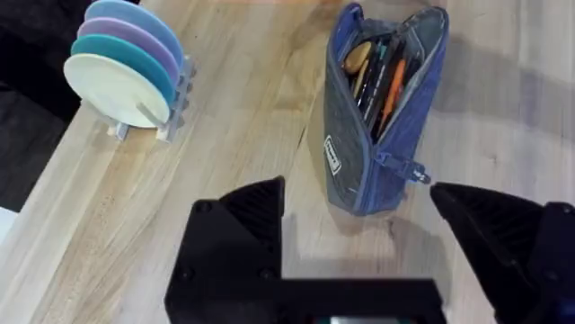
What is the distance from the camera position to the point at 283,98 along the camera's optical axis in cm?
41.7

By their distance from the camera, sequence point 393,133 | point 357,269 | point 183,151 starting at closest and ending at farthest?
point 393,133 → point 357,269 → point 183,151

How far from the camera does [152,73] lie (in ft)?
1.157

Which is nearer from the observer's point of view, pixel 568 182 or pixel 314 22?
pixel 568 182

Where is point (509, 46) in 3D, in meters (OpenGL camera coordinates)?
(0.277, 0.146, -0.402)

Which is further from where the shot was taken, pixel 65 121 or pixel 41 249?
pixel 65 121

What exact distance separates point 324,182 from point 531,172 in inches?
8.47

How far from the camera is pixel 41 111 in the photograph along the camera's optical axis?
61.44 inches

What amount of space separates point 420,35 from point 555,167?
0.200 meters

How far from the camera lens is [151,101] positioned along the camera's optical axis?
362 millimetres

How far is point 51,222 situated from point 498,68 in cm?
56.9

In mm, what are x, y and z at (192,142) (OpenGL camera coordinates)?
(-116, 29, -411)

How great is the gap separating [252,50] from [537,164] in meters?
0.365

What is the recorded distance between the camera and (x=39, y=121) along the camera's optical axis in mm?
1543

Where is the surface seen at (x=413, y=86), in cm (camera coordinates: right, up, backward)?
(11.6, 7.1, -29.4)

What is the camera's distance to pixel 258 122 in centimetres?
40.9

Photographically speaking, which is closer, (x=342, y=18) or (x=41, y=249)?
(x=342, y=18)

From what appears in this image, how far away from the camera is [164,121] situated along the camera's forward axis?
0.394 meters

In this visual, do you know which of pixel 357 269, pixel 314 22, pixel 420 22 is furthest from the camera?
pixel 314 22

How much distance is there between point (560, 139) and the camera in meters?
0.351

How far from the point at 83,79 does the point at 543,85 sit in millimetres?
516

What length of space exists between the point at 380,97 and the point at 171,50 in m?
0.244

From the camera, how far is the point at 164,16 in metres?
0.502
